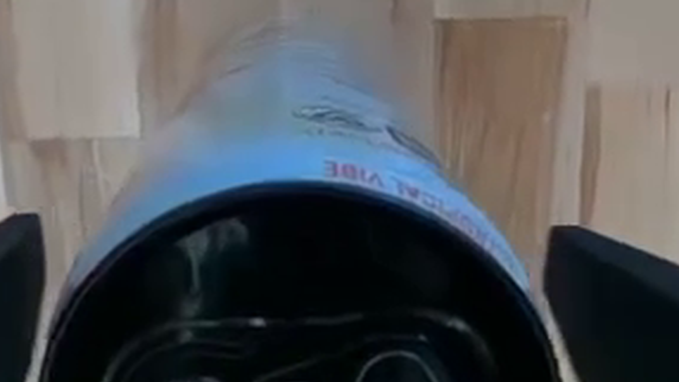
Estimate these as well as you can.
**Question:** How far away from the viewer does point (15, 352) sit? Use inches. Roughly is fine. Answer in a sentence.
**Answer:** From the viewpoint of this photo, point (15, 352) is 4 inches away.

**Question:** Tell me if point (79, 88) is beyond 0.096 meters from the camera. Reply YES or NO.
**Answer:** YES

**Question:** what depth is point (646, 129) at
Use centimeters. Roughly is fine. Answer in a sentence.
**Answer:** Point (646, 129) has a depth from the camera of 24 centimeters.

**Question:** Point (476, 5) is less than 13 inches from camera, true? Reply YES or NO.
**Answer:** YES

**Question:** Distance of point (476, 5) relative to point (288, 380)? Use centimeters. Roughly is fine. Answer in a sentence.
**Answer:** The actual distance between point (288, 380) and point (476, 5) is close to 16 centimeters.

